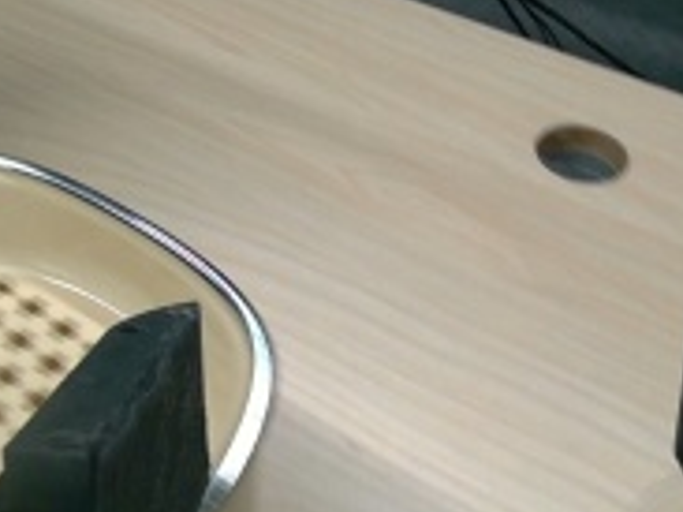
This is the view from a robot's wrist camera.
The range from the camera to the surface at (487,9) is 1767 mm.
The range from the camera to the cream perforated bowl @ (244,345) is 177 mm.
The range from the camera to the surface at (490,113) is 457 mm.
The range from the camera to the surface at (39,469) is 65 mm.
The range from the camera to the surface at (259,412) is 165 mm.
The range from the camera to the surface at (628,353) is 339 mm.
